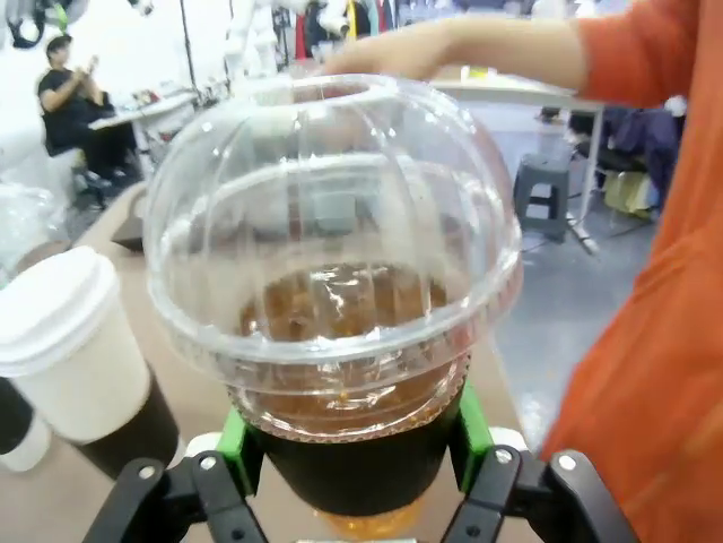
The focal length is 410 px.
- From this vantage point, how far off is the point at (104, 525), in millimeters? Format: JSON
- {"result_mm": 69}
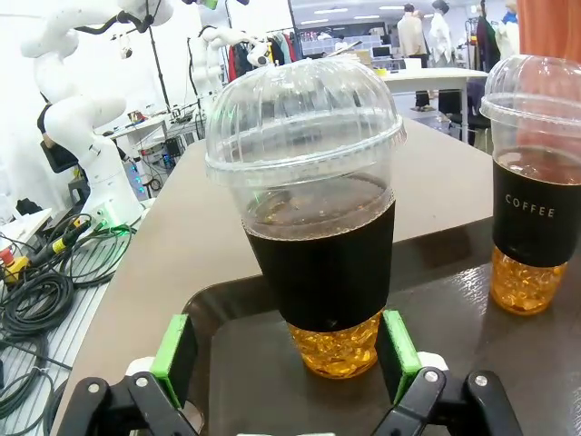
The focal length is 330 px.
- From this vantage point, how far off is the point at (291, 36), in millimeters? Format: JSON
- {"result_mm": 4141}
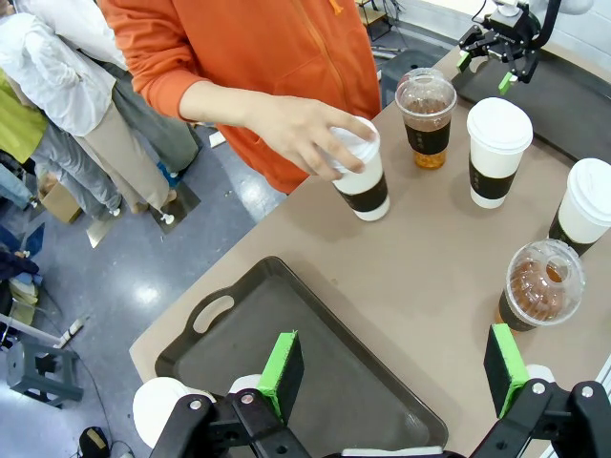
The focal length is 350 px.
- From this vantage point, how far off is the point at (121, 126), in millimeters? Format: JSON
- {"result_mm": 1569}
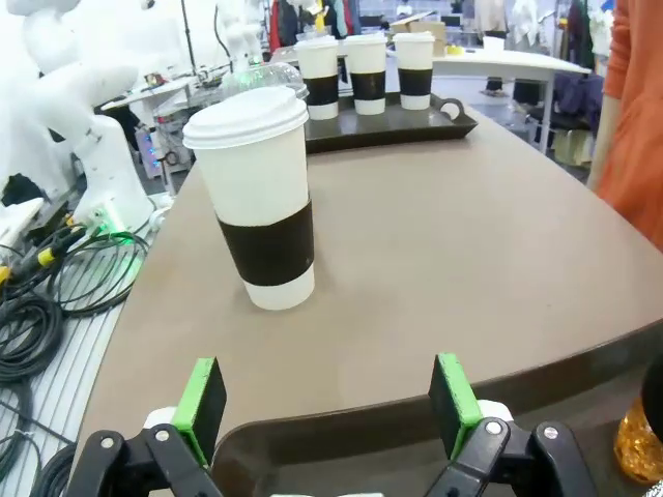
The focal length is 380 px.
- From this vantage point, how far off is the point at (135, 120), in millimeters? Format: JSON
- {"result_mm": 2632}
